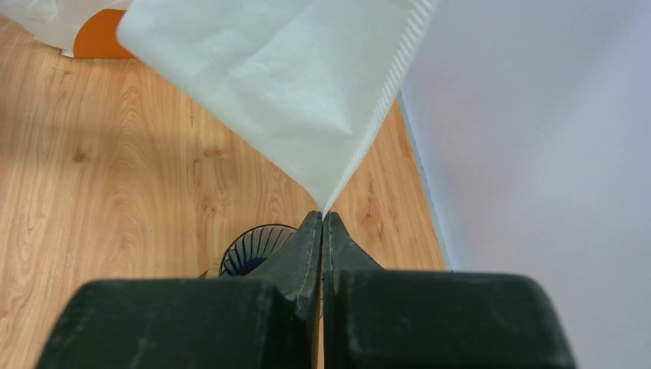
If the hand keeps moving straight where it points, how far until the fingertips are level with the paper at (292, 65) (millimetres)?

43mm.

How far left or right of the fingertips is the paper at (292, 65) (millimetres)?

6mm to the left.

